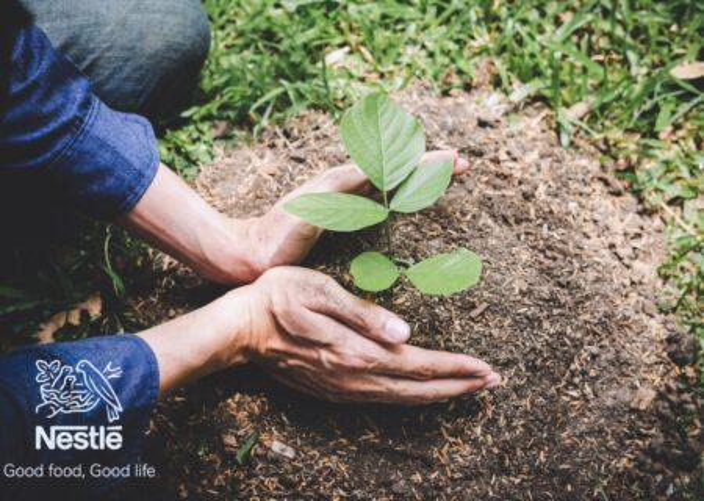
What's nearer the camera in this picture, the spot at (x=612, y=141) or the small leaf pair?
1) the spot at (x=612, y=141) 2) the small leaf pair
2)
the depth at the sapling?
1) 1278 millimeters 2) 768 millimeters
2)
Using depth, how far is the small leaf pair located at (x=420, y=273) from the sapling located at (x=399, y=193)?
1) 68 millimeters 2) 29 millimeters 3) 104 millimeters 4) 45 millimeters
1)
